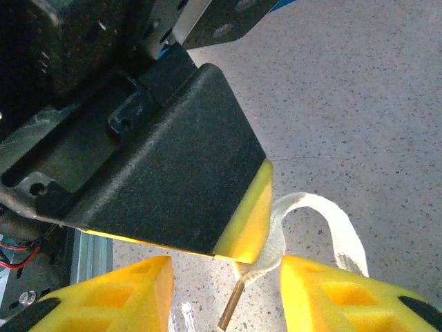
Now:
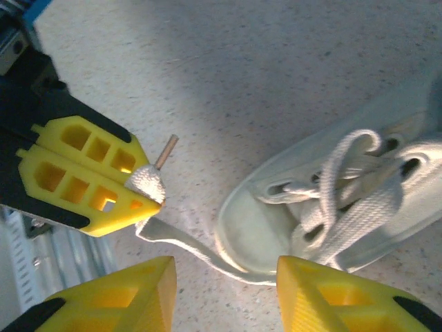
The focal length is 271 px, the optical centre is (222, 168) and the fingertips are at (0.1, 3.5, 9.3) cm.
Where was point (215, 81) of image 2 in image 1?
[307, 189]
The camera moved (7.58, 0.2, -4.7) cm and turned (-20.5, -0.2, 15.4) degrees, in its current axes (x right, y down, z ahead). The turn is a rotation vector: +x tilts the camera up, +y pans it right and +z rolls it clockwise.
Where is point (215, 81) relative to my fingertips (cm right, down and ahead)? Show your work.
Same point in image 1: (307, 189)
Lens distortion: small
With the camera's turn undone = (307, 189) rotated by (20.5, 0.2, -15.4) degrees = (302, 66)
Shift in x = 302 - 215 = 87 px
Pixels from centre = 302 - 222 = 80 px
Depth = (focal length * move right - pixels from centre * move ahead) / shift = (271 * 7.58 - 80 * (-4.7)) / 87 = (2054.18 - (-376)) / 87 = 2430.18 / 87 = 27.9 cm
Right of the camera = (x - centre x) * depth / focal length = (215 - 222) * 27.9 / 271 = -0.7 cm
Down from the camera = (y - centre y) * depth / focal length = (81 - 168) * 27.9 / 271 = -9.0 cm
From the fingertips = (right, down, depth) - fingertips = (-0.7, -9.0, 27.9) - (0.1, 3.5, 9.3) = (-0.8, -12.5, 18.6) cm
Between the fingers? no
